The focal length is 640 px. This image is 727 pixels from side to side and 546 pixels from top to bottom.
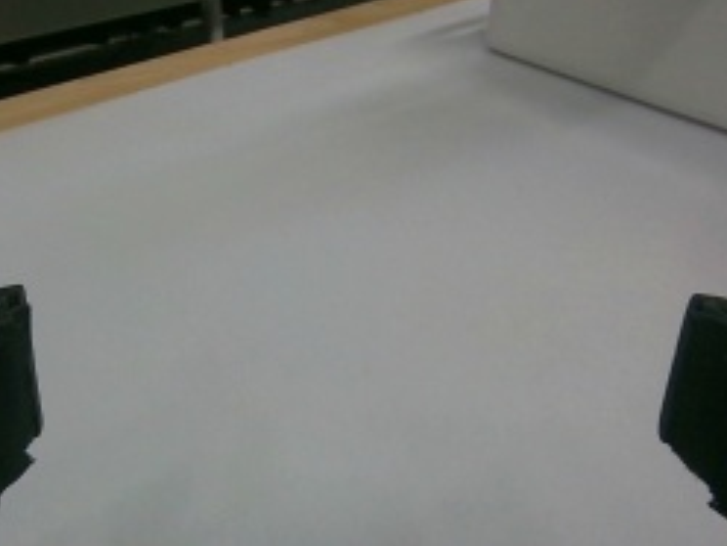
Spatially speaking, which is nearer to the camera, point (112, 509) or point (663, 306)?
point (112, 509)

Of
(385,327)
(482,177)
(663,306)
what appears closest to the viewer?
(385,327)

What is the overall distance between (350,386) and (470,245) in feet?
0.35

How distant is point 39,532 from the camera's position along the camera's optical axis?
175 mm

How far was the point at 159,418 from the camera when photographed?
21.1 cm

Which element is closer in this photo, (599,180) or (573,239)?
(573,239)

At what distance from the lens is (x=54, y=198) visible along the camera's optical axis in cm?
31.4

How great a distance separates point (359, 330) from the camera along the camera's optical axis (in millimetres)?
253

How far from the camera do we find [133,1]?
169.6 cm

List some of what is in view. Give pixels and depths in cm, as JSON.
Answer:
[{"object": "white box", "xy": [722, 42], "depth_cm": 38.6}]

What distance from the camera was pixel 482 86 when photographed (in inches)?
17.72

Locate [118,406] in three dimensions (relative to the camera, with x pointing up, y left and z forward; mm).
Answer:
(-47, 86, 214)

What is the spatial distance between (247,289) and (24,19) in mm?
1643

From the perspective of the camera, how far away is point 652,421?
0.750 feet

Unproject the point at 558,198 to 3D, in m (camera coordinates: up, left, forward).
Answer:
(0.038, -0.099, 0.341)

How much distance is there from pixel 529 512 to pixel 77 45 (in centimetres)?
226.8

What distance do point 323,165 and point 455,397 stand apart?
170 millimetres

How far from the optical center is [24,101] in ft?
1.46
